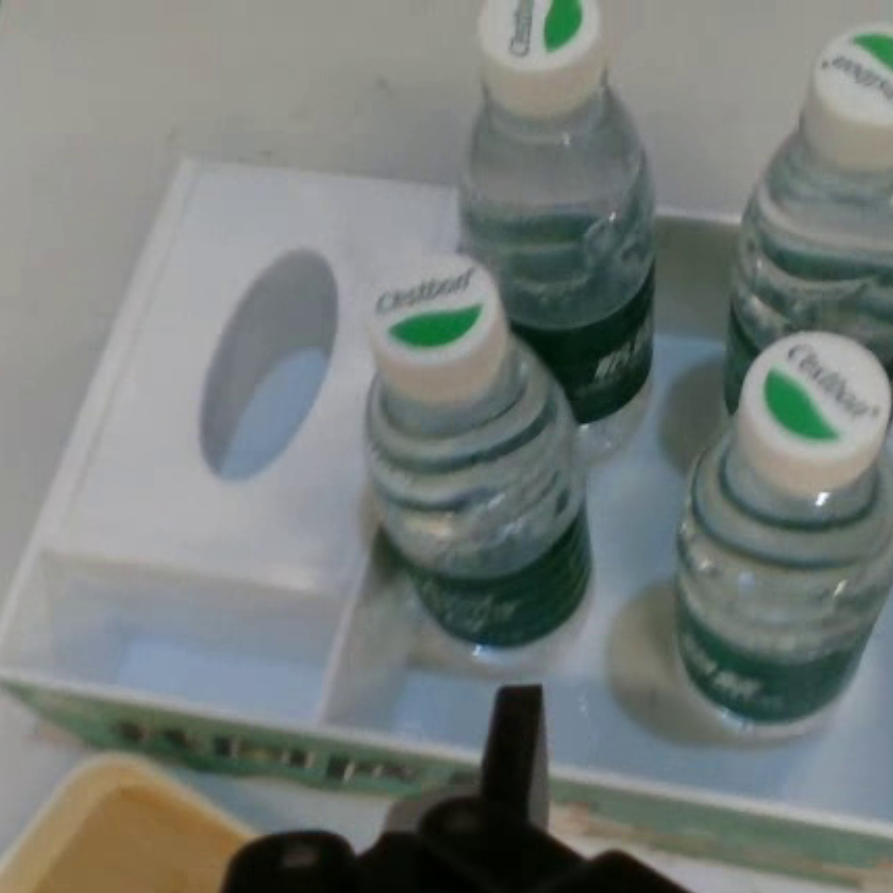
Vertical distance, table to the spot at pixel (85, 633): 0.04 m
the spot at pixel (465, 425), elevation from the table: 0.16 m
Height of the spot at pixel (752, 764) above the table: 0.00 m
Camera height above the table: 0.43 m
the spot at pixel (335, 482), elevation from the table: 0.08 m
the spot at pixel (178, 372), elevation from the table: 0.08 m
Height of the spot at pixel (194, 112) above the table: 0.00 m
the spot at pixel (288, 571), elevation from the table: 0.08 m
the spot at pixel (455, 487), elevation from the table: 0.14 m
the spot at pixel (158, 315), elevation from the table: 0.08 m
